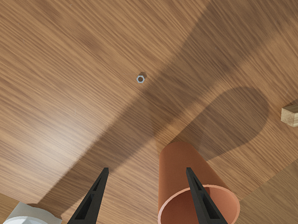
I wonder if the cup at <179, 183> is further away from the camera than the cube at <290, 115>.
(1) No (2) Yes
(1)
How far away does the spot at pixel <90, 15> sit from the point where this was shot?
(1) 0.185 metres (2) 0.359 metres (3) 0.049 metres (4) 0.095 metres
(1)
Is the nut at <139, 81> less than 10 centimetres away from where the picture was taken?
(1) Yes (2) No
(2)
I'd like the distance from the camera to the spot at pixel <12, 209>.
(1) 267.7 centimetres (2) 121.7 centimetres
(2)
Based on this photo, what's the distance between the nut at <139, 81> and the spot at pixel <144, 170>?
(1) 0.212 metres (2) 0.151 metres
(2)
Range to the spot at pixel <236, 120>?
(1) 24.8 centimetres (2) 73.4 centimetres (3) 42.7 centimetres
(1)
